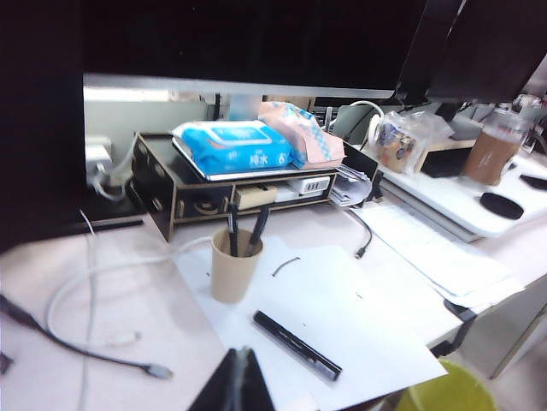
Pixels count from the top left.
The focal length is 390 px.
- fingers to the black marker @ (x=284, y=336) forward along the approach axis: 30.9 centimeters
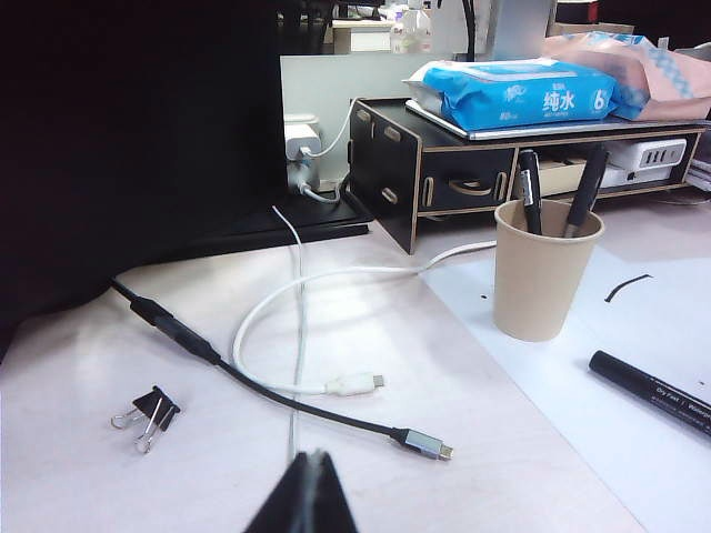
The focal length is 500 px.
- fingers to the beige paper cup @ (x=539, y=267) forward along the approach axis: 24.8 centimeters
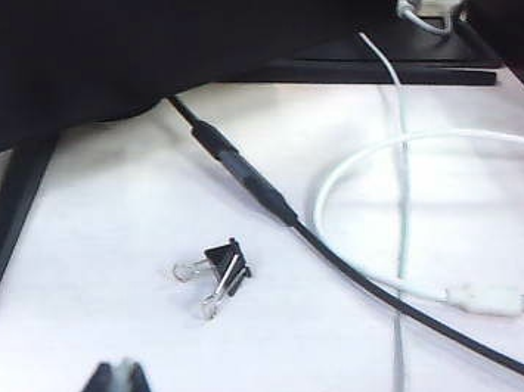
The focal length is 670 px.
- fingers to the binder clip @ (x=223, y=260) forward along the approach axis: 17.4 centimeters
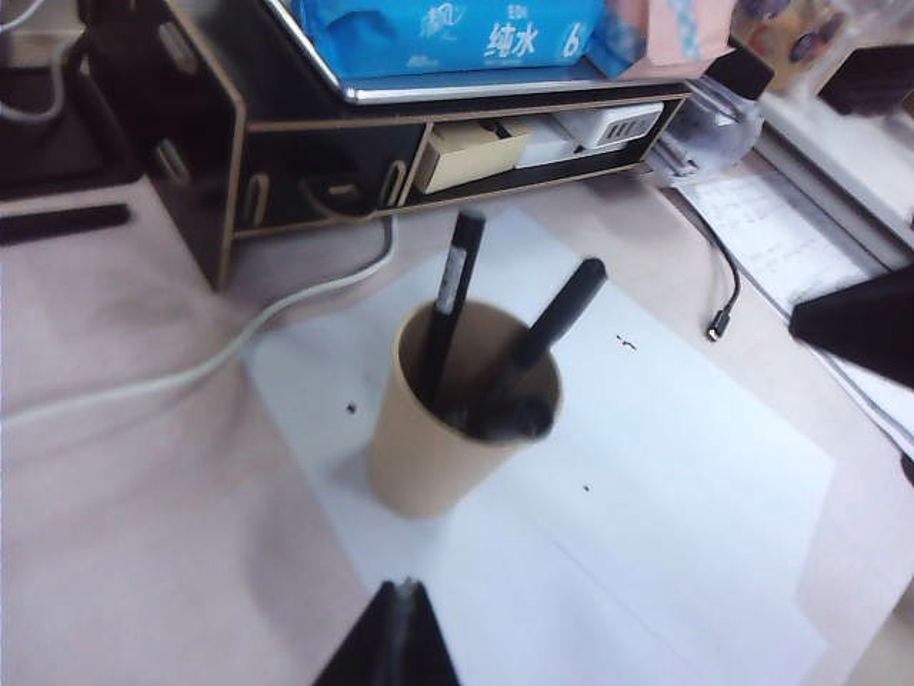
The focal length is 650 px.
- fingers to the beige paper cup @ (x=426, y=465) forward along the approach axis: 14.1 centimeters
